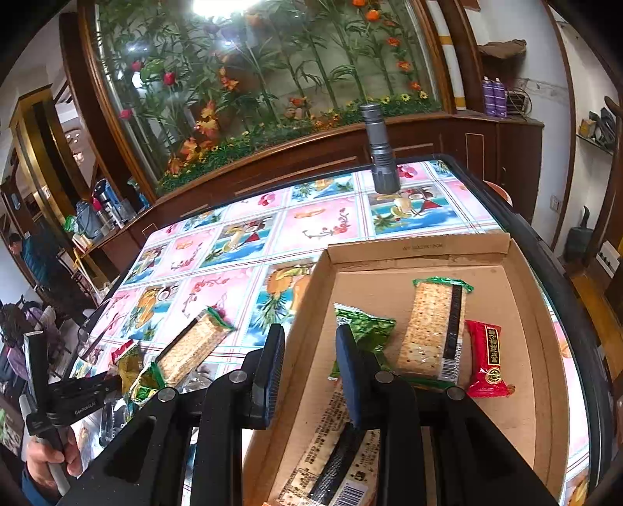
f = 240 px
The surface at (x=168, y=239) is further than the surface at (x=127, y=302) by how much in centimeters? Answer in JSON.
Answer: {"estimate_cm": 13}
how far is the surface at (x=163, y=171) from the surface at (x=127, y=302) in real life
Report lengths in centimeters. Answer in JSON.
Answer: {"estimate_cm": 118}
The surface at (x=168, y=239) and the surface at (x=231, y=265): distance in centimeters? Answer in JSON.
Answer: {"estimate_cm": 30}
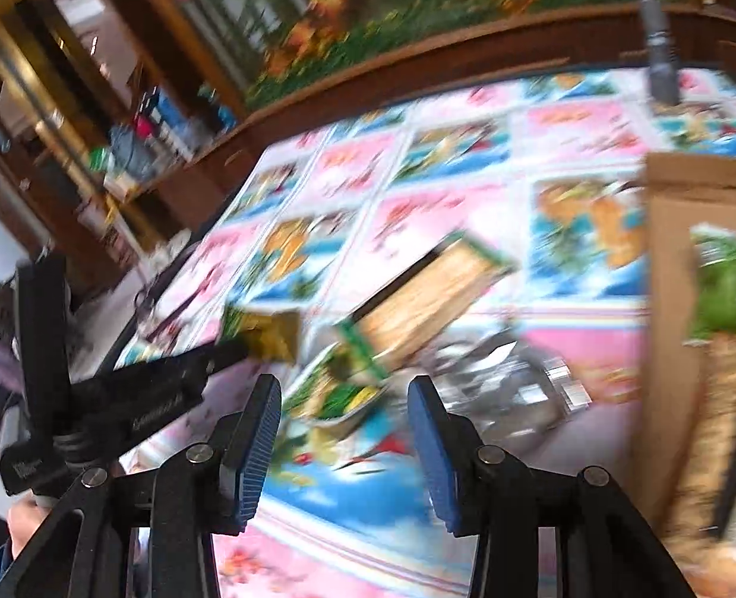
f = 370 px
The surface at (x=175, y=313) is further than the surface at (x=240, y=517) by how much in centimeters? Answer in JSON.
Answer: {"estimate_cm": 33}
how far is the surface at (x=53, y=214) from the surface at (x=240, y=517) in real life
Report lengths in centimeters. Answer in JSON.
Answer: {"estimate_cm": 359}
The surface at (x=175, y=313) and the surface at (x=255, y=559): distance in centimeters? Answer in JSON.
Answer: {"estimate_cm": 32}
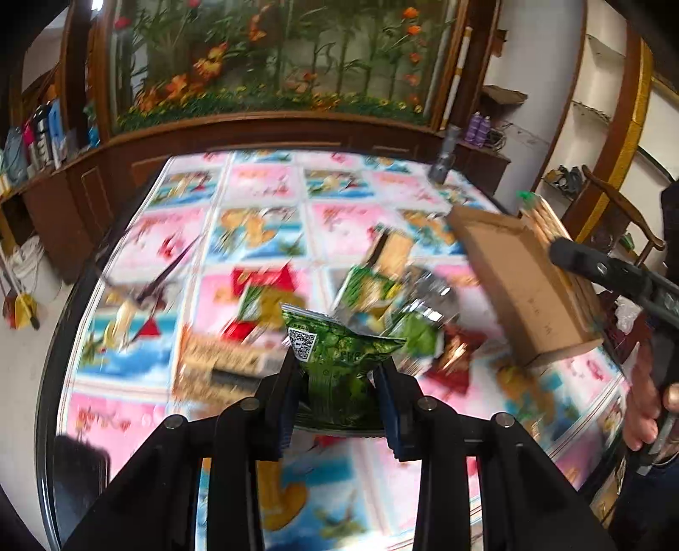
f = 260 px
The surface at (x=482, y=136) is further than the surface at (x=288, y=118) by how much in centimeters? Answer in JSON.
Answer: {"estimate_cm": 19}
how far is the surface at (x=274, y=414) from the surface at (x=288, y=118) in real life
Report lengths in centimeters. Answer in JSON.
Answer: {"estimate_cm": 129}
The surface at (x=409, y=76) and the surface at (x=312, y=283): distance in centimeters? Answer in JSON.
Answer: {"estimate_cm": 148}
